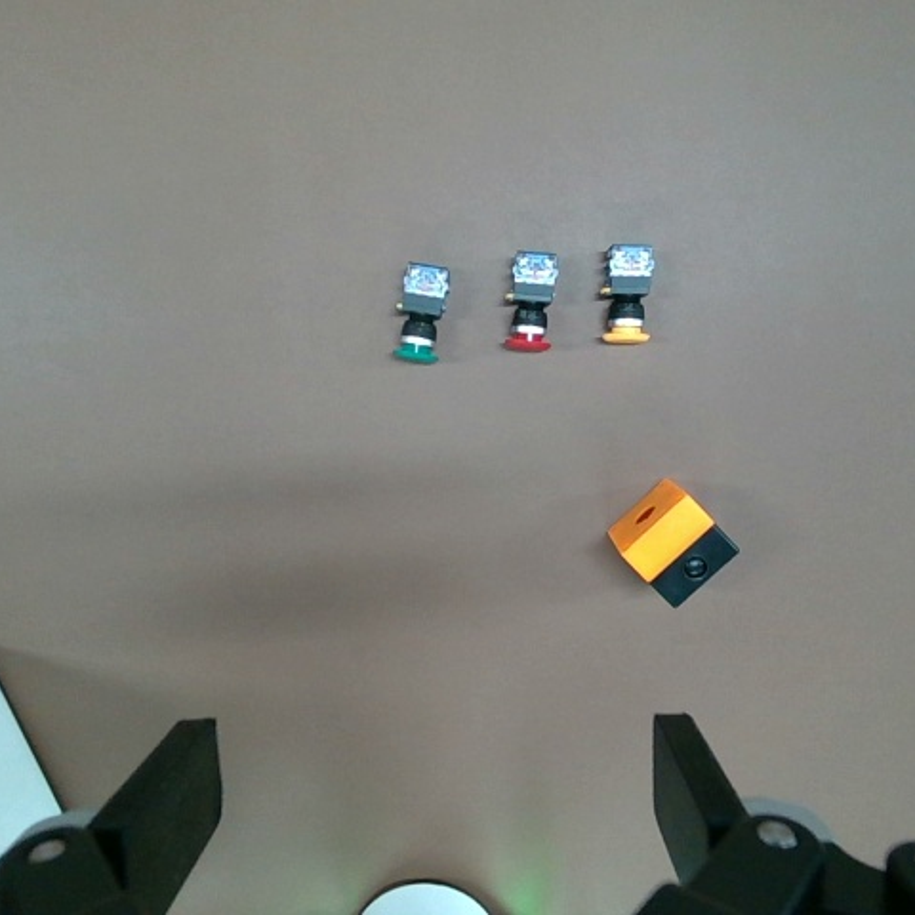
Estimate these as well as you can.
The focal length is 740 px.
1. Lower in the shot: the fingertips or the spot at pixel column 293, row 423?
the fingertips
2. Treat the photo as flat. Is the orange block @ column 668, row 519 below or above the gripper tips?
above
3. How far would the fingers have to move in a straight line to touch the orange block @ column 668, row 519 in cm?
44.8 centimetres
